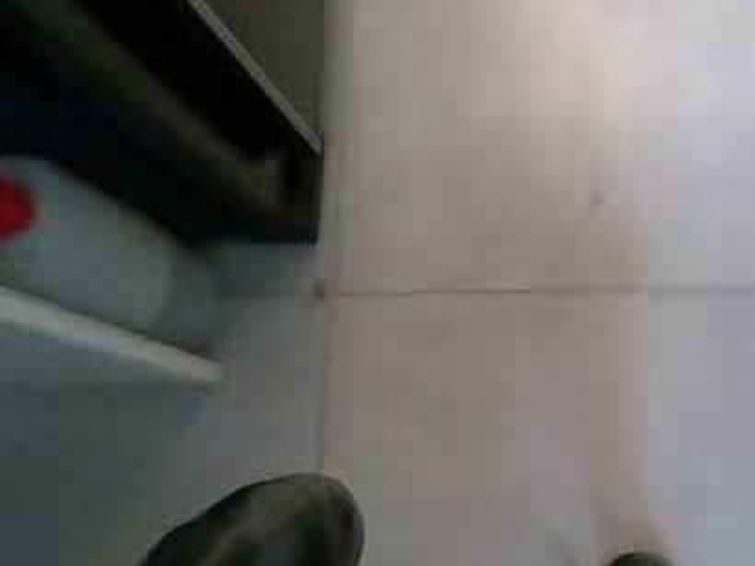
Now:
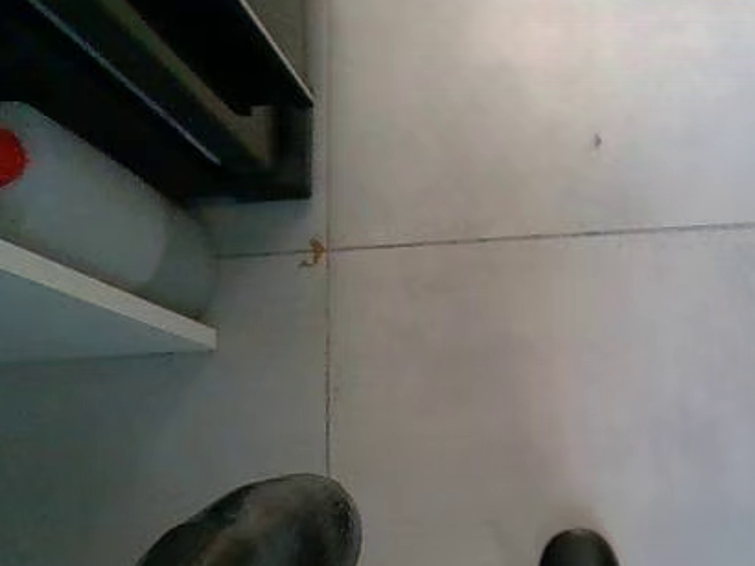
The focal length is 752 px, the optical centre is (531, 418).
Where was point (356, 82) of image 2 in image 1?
[367, 131]
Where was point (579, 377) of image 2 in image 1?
[570, 432]
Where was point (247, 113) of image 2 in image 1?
[258, 164]
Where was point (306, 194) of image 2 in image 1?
[313, 240]
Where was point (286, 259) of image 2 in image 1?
[292, 299]
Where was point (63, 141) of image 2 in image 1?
[75, 189]
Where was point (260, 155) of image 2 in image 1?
[269, 203]
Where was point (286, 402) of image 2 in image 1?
[282, 442]
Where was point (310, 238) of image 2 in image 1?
[316, 282]
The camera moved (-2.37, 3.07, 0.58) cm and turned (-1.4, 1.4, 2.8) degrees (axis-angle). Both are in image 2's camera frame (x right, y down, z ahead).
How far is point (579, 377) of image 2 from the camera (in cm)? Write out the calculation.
In image 1: (570, 432)
Lens distortion: small
Without the rotation = (570, 432) rotated by (1.4, -1.4, -2.8) degrees = (552, 412)
Shift in y = 412 - 377 = 35 px
Pixels from centre = 412 - 418 = -6 px
Depth = (focal length × move down - pixels from centre × move ahead) / shift = (752 × 3.07 - (-6) × 0.58) / 35 = (2308.64 - (-3.48)) / 35 = 2312.12 / 35 = 66.1 cm
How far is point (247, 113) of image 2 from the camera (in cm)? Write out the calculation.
In image 1: (258, 164)
Lens distortion: small
Without the rotation = (258, 164) rotated by (1.4, -1.4, -2.8) degrees = (222, 155)
Shift in y = 155 - 113 = 42 px
Pixels from centre = 155 - 418 = -263 px
Depth = (focal length × move down - pixels from centre × move ahead) / shift = (752 × 3.07 - (-263) × 0.58) / 42 = (2308.64 - (-152.54)) / 42 = 2461.18 / 42 = 58.6 cm
